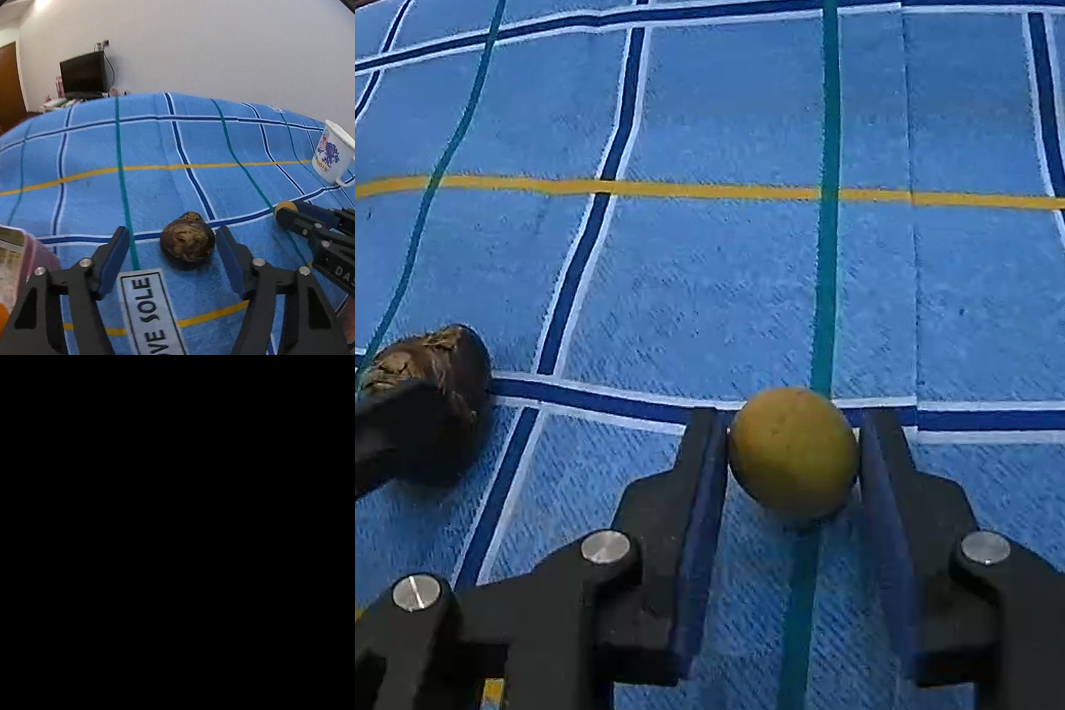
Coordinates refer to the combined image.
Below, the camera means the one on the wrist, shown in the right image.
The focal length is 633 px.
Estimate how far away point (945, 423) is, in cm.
14.1
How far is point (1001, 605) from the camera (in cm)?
6.6
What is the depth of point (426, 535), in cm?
13.4
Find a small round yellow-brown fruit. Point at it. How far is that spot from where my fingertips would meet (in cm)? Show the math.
Where the fingertips would meet: pixel (793, 438), depth ≈ 12.9 cm
Small round yellow-brown fruit: pixel (794, 452), depth ≈ 11.4 cm
Forward = object depth − fingertip depth = 11.4 − 12.9 = -1.5 cm
Right of the fingertips ≈ 0.0 cm
Down from the fingertips ≈ -0.2 cm
Distance = √(forward² + right² + down²) = √((-1.5)² + 0.0² + (-0.2)²) = 1.5 cm
